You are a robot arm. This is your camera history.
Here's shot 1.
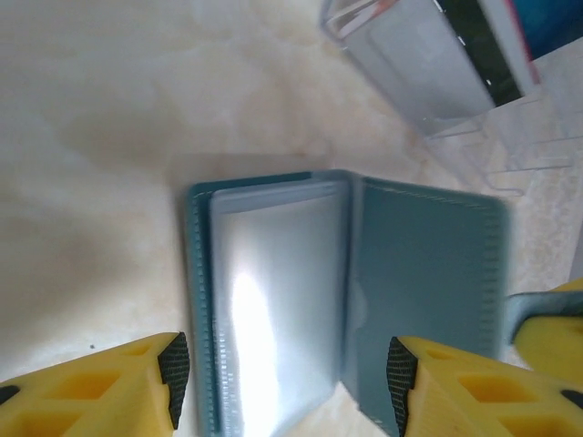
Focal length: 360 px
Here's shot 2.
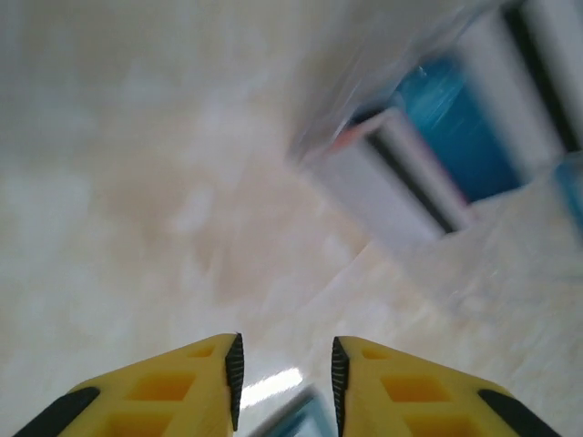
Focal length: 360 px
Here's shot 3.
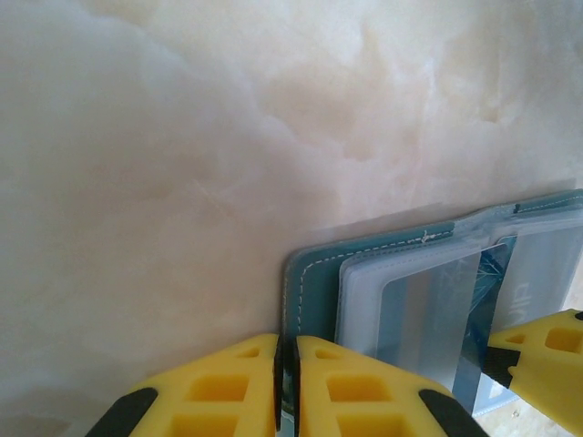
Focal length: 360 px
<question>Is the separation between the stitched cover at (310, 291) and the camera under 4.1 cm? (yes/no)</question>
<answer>No</answer>
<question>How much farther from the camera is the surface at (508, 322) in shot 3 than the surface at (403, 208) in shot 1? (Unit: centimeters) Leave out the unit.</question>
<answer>2.2</answer>
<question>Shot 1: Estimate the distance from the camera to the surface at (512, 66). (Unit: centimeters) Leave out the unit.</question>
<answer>15.8</answer>
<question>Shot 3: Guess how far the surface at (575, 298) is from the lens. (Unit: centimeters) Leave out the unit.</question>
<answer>21.0</answer>
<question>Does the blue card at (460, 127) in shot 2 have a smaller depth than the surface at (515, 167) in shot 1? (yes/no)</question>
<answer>Yes</answer>
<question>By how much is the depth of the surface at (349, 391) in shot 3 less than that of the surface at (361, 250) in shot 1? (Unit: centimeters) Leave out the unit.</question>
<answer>7.2</answer>
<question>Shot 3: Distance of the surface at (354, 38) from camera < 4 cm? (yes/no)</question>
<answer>No</answer>
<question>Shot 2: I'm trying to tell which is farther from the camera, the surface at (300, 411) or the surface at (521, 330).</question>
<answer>surface at (521, 330)</answer>
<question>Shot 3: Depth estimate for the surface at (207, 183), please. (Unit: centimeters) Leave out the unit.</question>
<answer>7.3</answer>
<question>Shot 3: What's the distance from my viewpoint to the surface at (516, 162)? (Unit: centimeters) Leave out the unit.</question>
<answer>13.2</answer>
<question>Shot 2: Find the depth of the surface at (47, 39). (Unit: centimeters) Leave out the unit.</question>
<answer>13.2</answer>
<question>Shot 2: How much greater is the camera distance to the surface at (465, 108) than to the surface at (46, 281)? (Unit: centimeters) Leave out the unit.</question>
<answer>2.1</answer>
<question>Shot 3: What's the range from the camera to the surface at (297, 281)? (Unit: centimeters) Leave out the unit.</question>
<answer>8.8</answer>
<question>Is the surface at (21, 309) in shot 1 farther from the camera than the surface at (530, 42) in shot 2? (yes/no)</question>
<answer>No</answer>
